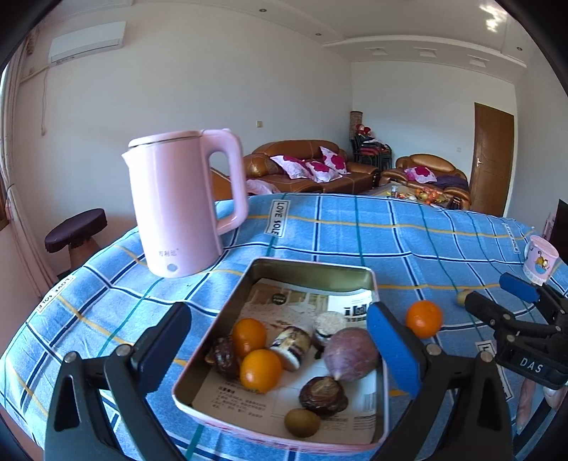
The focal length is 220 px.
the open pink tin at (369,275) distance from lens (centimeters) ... 23.8
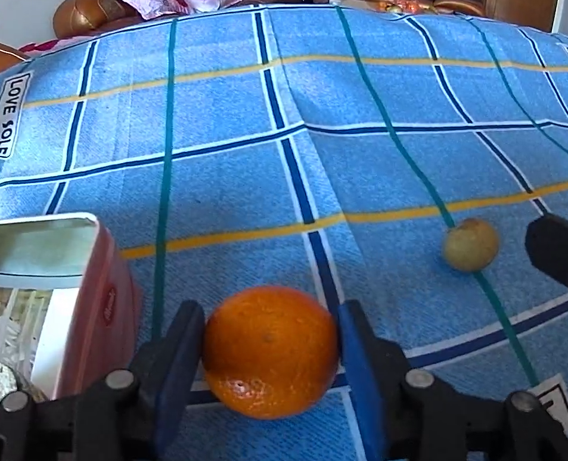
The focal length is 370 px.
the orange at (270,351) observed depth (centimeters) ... 10.3
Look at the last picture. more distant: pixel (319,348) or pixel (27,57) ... pixel (27,57)
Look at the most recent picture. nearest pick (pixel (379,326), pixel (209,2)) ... pixel (379,326)
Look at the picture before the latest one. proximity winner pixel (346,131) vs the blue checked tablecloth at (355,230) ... blue checked tablecloth at (355,230)
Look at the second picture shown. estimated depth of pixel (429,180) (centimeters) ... 21.0
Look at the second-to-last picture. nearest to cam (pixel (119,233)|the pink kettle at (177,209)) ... pink kettle at (177,209)
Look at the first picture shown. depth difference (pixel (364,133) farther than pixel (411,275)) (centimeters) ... 321.5
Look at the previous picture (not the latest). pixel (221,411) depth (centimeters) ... 13.7
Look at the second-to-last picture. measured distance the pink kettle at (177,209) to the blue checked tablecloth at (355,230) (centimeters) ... 30.7
